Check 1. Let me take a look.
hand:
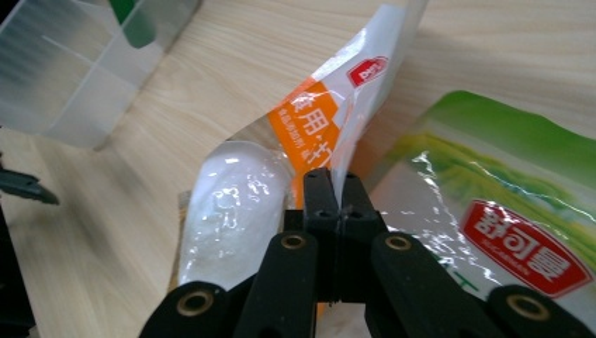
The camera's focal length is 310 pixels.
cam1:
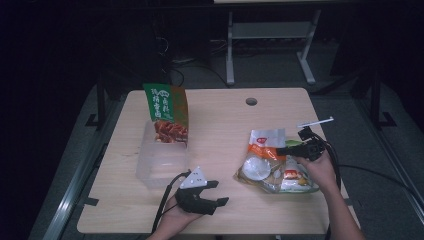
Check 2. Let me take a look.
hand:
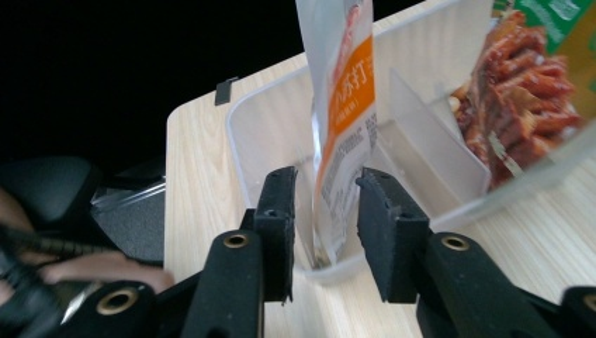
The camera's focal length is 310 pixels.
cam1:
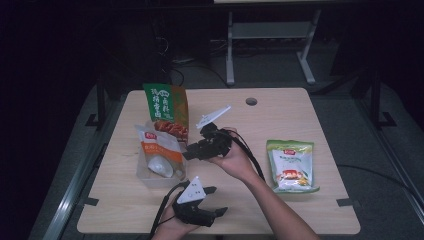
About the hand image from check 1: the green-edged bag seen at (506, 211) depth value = 0.116 metres
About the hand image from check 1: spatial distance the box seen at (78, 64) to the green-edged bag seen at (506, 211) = 0.467 metres
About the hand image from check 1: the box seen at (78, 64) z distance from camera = 0.381 metres
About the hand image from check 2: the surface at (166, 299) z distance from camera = 0.063 metres
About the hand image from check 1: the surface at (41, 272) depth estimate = 0.290 metres
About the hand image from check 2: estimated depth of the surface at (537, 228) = 0.217 metres
